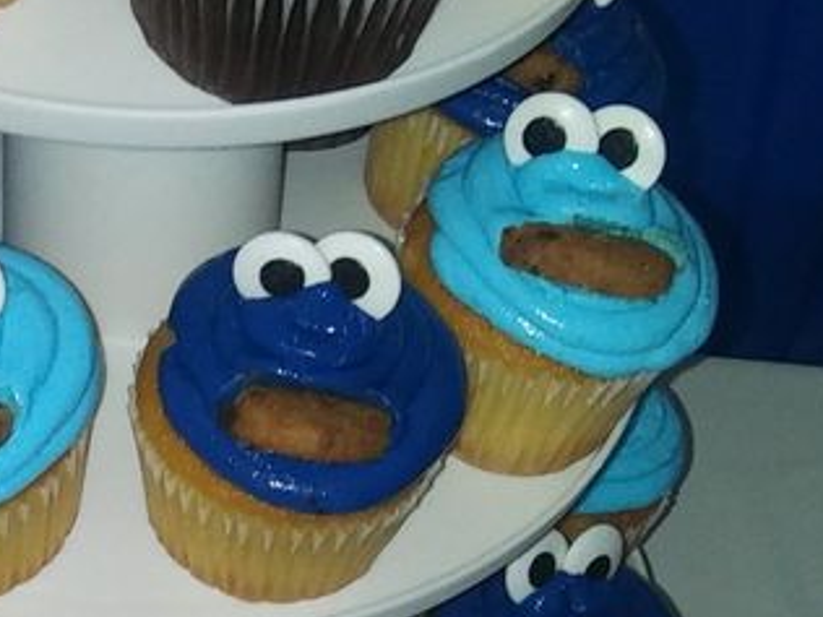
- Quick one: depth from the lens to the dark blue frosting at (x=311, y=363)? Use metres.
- 0.648 metres.
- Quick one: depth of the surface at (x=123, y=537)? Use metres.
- 0.693 metres.
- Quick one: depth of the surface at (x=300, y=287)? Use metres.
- 0.659 metres.
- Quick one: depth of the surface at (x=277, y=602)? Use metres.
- 0.669 metres.
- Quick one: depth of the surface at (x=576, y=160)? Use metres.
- 0.684 metres.
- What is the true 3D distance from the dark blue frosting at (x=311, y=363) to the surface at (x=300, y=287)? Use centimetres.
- Around 2.0 centimetres, point to point.
